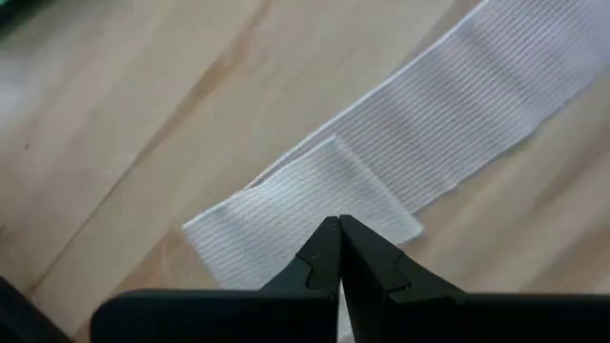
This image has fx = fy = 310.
If you measured straight from the point at (505, 57) to the point at (21, 63) with a ruler, what would you get? Use millimetres. Roughly is fine.
Around 299 mm, point to point.
From where this photo was taken, how far away is the point at (21, 63)? Use millimetres. Roughly is fine.
Roughly 199 mm from the viewpoint.
i need the depth for the point at (141, 198)
Use millimetres. Roughly is fine.
199 mm or so.
Do you think the point at (384, 255) or the point at (405, 129) is closer to the camera?
The point at (384, 255), by the look of it.
